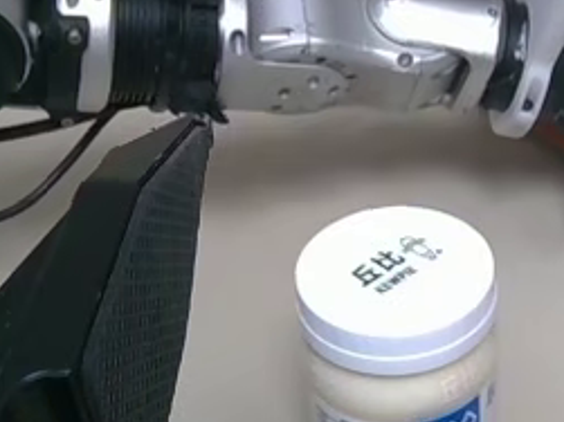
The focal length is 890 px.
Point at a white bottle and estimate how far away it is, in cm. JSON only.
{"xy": [394, 279], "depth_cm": 24.7}
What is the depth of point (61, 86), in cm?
31.7
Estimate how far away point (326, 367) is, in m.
0.243
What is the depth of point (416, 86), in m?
0.348
